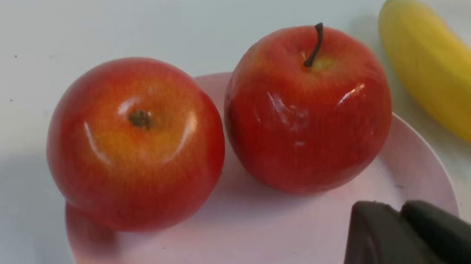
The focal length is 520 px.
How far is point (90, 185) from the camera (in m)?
0.17
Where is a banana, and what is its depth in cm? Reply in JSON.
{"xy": [429, 58], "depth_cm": 25.6}
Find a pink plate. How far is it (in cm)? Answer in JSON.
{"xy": [252, 263], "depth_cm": 20.9}
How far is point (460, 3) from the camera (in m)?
0.32
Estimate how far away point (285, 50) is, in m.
0.20
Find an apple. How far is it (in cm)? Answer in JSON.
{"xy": [308, 114], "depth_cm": 18.1}
